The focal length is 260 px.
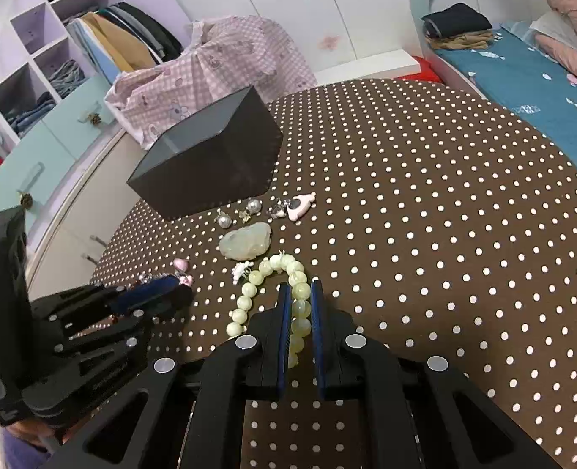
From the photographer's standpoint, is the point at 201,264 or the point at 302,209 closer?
the point at 302,209

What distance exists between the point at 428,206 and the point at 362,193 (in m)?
0.048

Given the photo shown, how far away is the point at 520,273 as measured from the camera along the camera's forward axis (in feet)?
0.306

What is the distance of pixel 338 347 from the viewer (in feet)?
0.258

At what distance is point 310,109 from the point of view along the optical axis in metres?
0.285

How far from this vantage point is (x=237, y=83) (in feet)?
2.442

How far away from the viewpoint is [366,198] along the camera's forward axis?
0.171 m

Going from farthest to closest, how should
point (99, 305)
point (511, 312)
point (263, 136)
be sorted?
point (263, 136)
point (99, 305)
point (511, 312)

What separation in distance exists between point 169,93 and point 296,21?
856 mm

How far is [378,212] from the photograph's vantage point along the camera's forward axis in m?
0.160

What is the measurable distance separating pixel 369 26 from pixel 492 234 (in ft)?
4.761

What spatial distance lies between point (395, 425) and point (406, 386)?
0.020m

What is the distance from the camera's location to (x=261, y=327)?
0.090m

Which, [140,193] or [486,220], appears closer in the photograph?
[486,220]

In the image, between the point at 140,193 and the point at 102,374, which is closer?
the point at 102,374

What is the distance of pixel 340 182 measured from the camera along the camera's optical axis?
191 mm

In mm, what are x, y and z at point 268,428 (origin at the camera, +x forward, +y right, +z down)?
(110, -12, 102)

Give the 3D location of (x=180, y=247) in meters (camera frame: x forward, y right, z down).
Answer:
(0.238, -0.105, 0.013)

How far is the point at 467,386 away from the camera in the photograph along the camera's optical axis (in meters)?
0.050

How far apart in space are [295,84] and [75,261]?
1.140 m

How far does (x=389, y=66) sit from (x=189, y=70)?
88.9cm

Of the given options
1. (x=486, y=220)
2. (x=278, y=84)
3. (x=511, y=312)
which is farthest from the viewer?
(x=278, y=84)

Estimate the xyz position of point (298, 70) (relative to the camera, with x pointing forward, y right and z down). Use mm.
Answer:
(1063, 40, -772)
